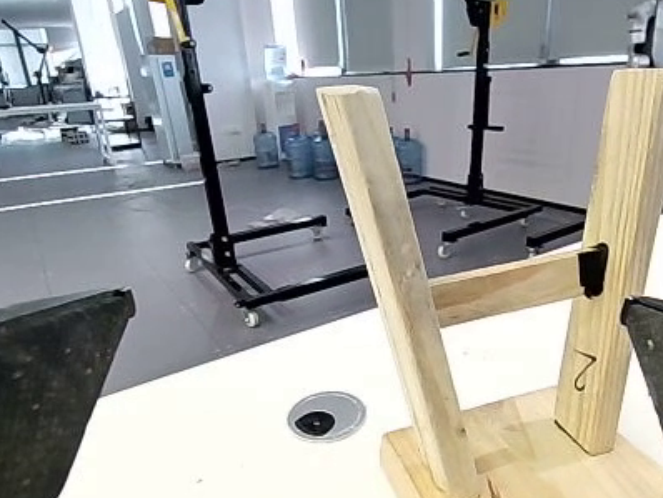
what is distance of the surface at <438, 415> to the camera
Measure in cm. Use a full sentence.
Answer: Relative to the camera, the surface at <438, 415> sits at a depth of 24.7 centimeters.
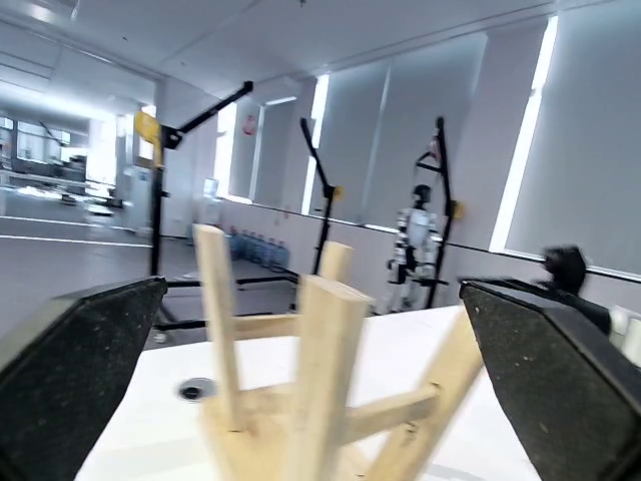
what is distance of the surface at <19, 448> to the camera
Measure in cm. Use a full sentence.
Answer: Relative to the camera, the surface at <19, 448> sits at a depth of 4.7 centimeters.
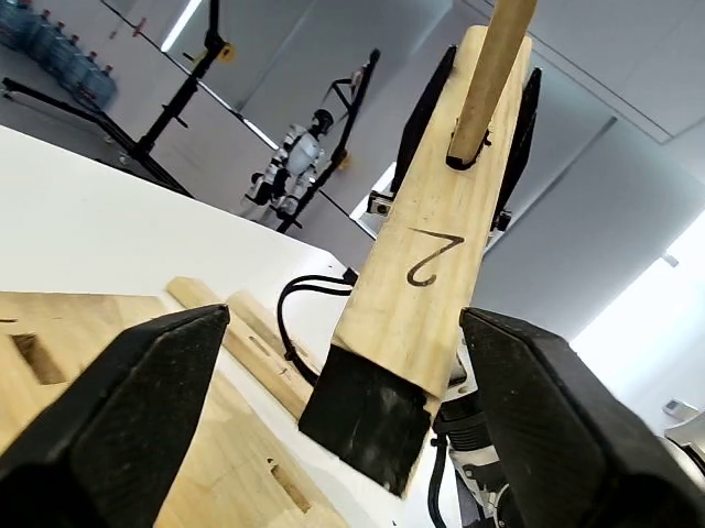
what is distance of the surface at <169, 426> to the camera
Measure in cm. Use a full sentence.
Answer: Relative to the camera, the surface at <169, 426> sits at a depth of 7.0 centimeters.
